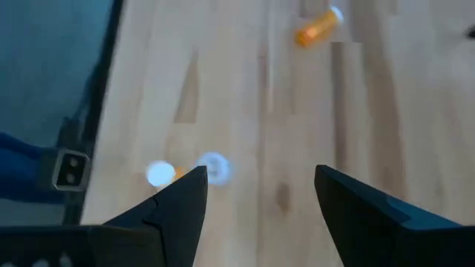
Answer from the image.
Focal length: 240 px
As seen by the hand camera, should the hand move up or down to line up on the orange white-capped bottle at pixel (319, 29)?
up
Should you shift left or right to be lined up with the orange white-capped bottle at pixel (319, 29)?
right
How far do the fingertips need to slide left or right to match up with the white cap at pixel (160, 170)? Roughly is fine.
left: 4 inches
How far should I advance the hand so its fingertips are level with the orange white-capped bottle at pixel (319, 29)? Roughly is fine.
around 11 inches
